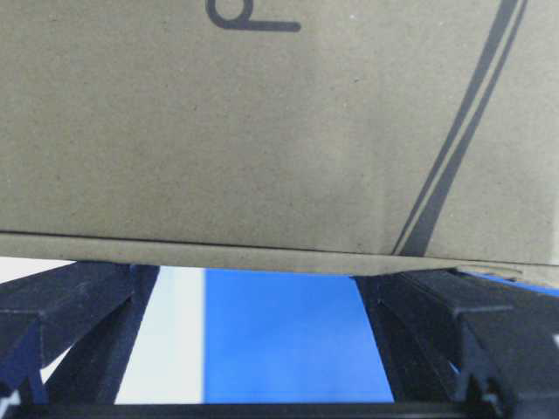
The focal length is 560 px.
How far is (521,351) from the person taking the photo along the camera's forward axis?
0.08 meters

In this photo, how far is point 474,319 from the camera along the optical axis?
0.292ft

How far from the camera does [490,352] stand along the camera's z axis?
8.0 cm

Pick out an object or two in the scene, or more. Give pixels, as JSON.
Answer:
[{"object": "box", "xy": [279, 121]}]

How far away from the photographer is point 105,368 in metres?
0.12

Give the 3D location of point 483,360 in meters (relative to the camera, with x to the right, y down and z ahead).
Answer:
(0.032, 0.023, 0.082)

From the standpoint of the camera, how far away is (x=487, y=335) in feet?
0.28

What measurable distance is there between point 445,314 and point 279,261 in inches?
1.54

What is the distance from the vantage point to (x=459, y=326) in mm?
90

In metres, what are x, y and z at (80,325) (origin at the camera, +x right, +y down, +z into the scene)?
(-0.035, 0.022, 0.103)

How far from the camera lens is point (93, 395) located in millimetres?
114

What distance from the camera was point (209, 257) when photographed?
121mm
